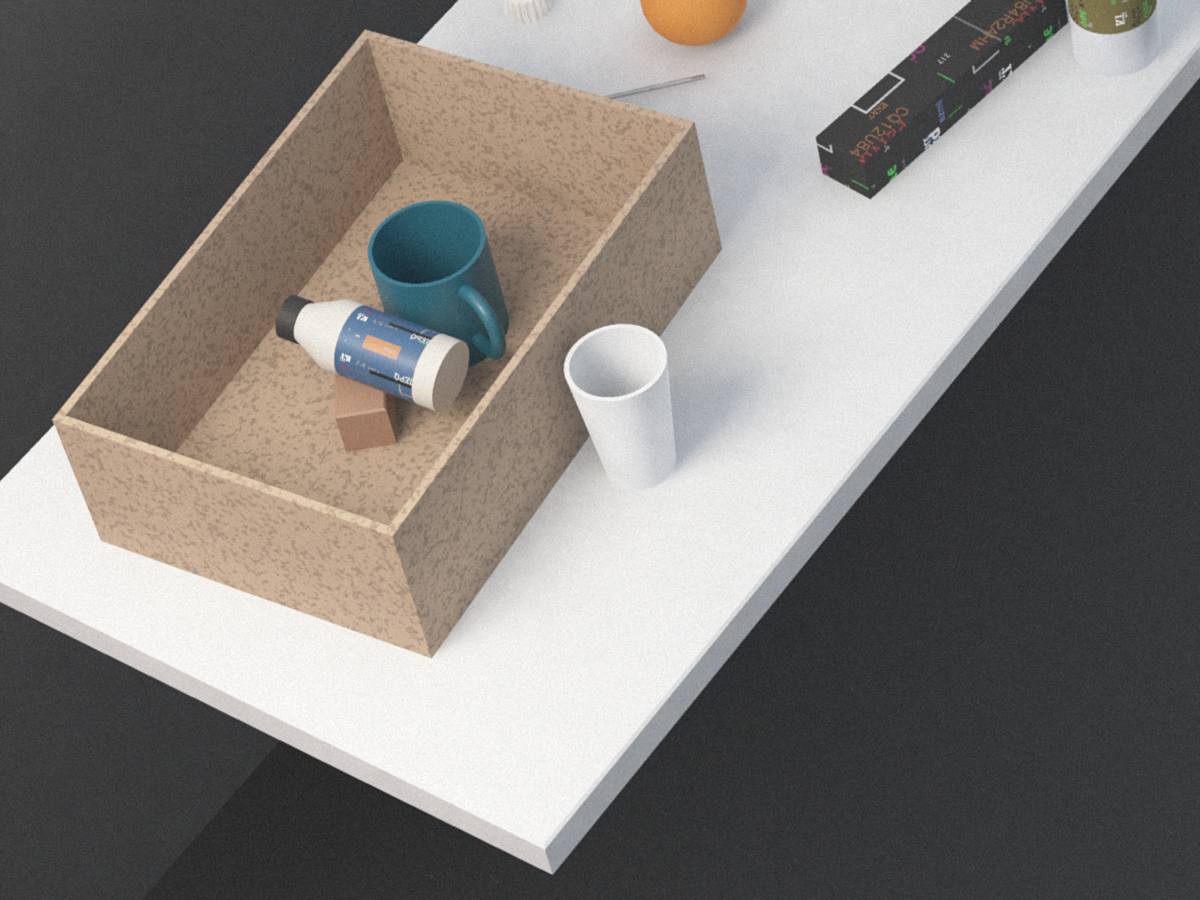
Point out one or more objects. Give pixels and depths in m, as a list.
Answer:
- mug (441,275): 2.897 m

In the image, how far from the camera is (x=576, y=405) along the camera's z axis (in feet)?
9.10

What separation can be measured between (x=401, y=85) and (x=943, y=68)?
1.213 ft

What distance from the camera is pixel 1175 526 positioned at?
11.791 ft

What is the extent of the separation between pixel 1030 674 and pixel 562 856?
986 mm

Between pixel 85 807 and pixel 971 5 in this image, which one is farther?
pixel 85 807

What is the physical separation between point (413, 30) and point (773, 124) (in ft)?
1.72

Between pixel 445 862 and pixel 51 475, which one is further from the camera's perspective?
pixel 445 862

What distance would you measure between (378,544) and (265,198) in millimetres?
336

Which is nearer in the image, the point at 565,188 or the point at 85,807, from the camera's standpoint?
the point at 565,188

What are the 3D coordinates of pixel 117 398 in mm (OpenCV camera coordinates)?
(-312, -33, 2773)

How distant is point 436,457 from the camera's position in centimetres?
280.7

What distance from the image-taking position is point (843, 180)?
114.49 inches

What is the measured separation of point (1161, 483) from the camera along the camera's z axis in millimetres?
3627

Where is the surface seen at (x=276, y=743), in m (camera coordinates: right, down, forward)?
(-0.272, 0.246, 3.605)

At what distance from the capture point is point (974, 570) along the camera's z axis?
3600mm

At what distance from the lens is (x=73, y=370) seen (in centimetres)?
319.8

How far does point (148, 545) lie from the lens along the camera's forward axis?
2.78 meters
